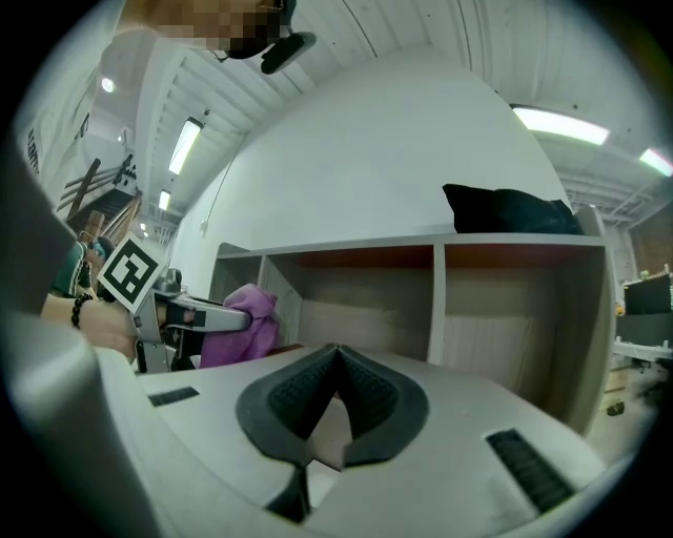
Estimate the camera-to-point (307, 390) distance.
Depth: 7.3 cm.

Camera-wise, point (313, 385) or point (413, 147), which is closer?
I'd say point (313, 385).

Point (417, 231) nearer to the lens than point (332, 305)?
Yes.

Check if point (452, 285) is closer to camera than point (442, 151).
Yes.

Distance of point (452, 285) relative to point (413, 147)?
~37.3 cm

